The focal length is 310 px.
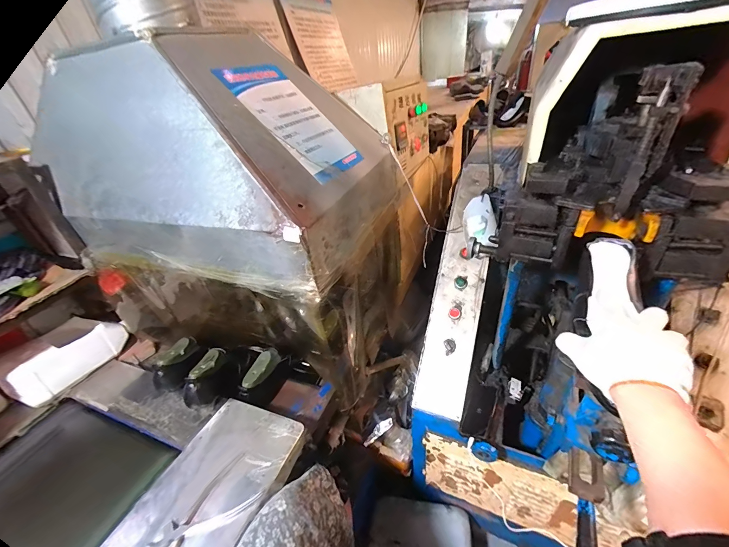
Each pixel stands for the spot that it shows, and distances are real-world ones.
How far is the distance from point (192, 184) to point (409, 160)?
711mm

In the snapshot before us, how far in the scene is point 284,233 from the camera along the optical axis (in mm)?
553

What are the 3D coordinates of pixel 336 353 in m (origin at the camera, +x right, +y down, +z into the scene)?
(-0.090, 0.254, 0.999)

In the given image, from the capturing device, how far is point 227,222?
596 millimetres

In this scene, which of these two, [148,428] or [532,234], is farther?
[148,428]

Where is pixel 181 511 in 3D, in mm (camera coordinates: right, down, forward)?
(-326, 424, 559)

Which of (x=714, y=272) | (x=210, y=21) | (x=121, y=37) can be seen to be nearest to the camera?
(x=714, y=272)

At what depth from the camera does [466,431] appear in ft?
2.615

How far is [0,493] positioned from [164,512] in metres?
0.432

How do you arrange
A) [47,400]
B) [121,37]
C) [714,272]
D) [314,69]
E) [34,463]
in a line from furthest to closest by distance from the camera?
[314,69]
[47,400]
[34,463]
[121,37]
[714,272]

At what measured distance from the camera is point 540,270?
0.955 metres

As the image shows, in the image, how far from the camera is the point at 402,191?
103.1cm

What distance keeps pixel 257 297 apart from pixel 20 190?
0.657 meters

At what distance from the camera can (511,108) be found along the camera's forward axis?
1.570 metres

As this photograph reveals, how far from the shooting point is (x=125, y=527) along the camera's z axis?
1.830 ft

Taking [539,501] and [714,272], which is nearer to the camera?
[714,272]

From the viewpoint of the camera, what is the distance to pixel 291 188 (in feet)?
1.919

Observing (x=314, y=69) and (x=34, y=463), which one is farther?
(x=314, y=69)

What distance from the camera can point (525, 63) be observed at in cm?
149.3

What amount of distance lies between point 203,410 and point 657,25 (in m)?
1.142

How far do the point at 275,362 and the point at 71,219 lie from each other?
0.600 metres

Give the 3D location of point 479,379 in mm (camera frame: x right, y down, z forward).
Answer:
(334, 306, 912)

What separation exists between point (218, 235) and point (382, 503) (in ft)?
3.269
